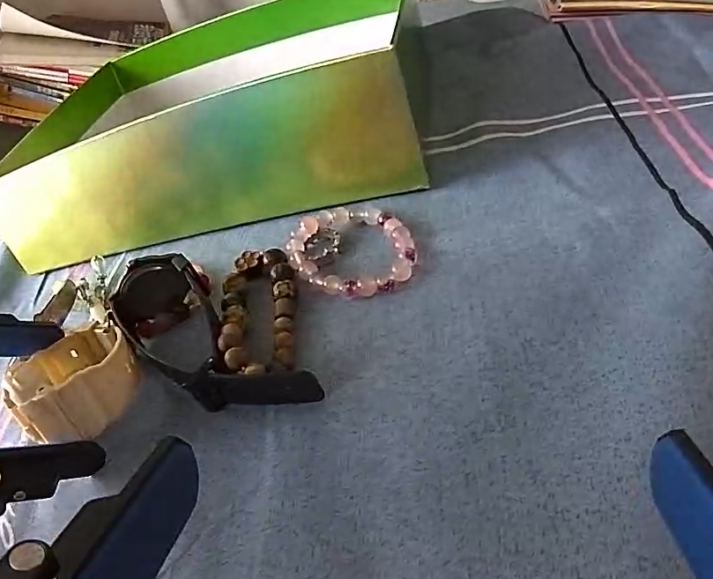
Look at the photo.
The scene depth at the point at <315, 533> is 0.147 m.
Along the camera's viewing axis, the point at <561, 45> is 0.332 m out.
In terms of distance to the camera, between the point at <241, 211> and the point at <360, 441> the larger belongs to the point at <241, 211>.
Taking depth into account, the point at <315, 533> and the point at <602, 76> are 0.298 m apart.
Of the point at <192, 526> and the point at <602, 76>, the camera is closer to the point at <192, 526>.
